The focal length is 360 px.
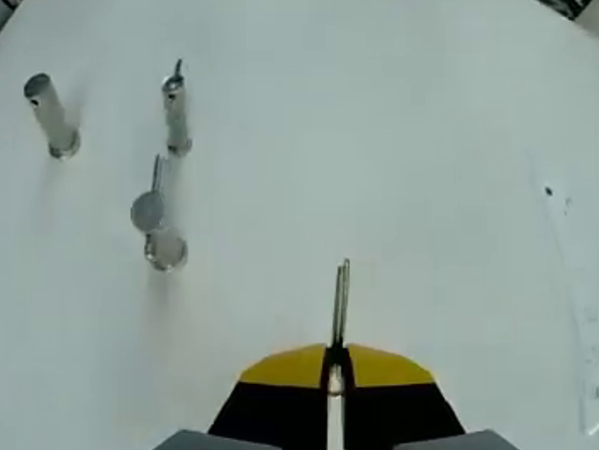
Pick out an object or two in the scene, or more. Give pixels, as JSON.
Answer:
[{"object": "cotter pin", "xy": [341, 291]}]

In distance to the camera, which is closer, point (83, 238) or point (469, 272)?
point (83, 238)

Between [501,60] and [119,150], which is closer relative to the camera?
[119,150]

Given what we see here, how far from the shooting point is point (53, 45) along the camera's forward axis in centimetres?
24.5

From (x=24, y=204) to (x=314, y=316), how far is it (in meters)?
0.212

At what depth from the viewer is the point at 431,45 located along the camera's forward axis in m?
0.351

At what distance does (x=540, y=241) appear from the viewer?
283 mm

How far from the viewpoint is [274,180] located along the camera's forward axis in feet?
0.807

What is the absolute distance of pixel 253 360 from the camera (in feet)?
0.657

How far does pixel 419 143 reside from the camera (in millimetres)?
289

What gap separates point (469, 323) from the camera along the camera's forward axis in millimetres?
238

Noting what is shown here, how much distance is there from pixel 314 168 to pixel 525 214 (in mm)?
205

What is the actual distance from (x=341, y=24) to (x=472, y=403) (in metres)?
0.364

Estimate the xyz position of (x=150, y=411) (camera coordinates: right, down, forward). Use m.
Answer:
(-0.086, 0.109, 0.175)

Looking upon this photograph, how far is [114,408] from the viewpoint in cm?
17.0

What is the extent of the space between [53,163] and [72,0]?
20.8cm

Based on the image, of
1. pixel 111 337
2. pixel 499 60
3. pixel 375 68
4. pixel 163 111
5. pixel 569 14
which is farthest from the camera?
pixel 569 14

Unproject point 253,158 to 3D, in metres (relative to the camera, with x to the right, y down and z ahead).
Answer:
(-0.032, -0.046, 0.248)
